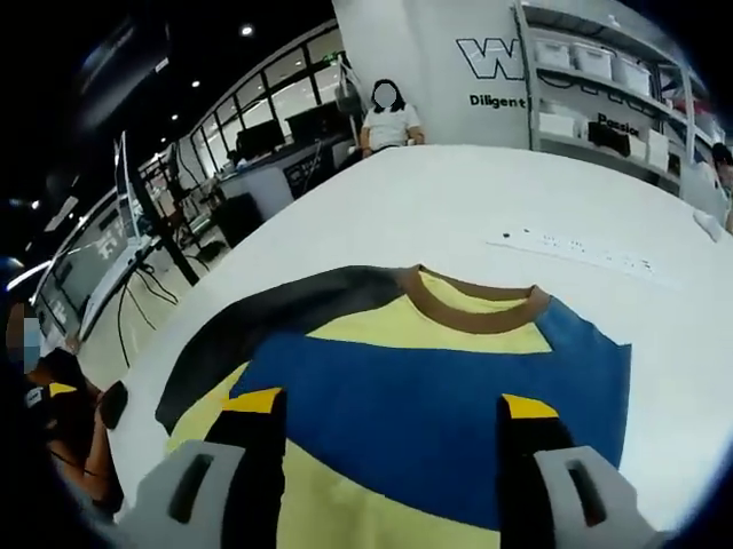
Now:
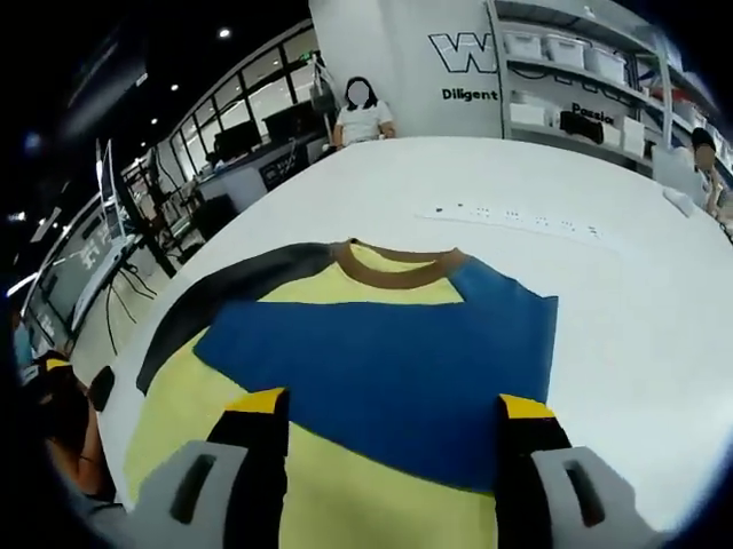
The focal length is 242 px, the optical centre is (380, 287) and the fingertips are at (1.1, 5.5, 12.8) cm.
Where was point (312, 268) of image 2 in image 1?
[374, 299]
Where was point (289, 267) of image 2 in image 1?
[343, 294]
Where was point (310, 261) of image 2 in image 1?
[371, 290]
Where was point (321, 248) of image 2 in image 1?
[383, 275]
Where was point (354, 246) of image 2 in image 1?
[424, 275]
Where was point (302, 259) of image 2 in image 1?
[360, 286]
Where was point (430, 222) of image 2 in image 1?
[494, 249]
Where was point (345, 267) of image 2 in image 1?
[417, 301]
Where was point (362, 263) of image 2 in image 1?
[437, 298]
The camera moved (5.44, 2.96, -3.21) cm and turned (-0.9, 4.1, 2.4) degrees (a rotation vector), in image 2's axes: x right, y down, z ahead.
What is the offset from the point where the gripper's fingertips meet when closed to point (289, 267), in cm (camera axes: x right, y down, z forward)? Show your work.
Same point in image 1: (343, 294)
Lens distortion: too large to triangulate
Depth ≈ 26.9 cm
Right of the camera ≈ -10.7 cm
Down from the camera ≈ -2.4 cm
From the fingertips = (right, down, depth) - fingertips = (-10.7, -2.4, 26.9) - (1.1, 5.5, 12.8) = (-11.8, -7.9, 14.1) cm
Would the fingertips close on that exact spot? no
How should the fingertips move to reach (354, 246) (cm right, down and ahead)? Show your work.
Same point in image 1: (424, 275)
Lens distortion: small
With the camera's turn undone = (424, 275) rotated by (0.9, -4.1, -2.4) degrees = (406, 270)
Disparity in x = 406 - 354 = 52 px
Pixels from centre = 406 - 380 = 26 px
Depth = (focal length * move right - pixels from centre * move ahead) / disparity = (242 * 5.44 - 26 * (-3.21)) / 52 = (1316.48 - (-83.46)) / 52 = 1399.94 / 52 = 26.9 cm
Right of the camera = (x - centre x) * depth / focal length = (354 - 380) * 26.9 / 242 = -2.9 cm
Down from the camera = (y - centre y) * depth / focal length = (246 - 287) * 26.9 / 242 = -4.6 cm
From the fingertips = (right, down, depth) - fingertips = (-2.9, -4.6, 26.9) - (1.1, 5.5, 12.8) = (-4.0, -10.1, 14.1) cm
Would the fingertips close on that exact spot? no
